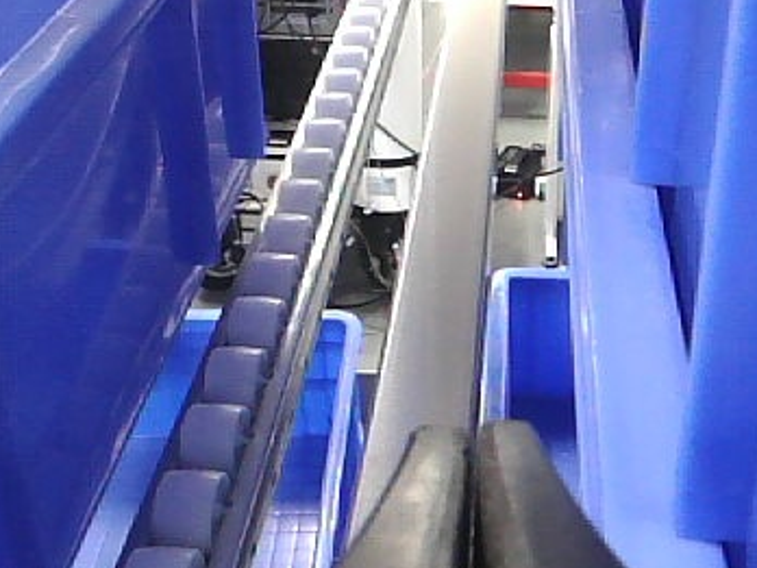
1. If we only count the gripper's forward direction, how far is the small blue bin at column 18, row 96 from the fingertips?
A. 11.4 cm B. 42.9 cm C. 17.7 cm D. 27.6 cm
C. 17.7 cm
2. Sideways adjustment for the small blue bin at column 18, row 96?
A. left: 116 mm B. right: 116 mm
A. left: 116 mm
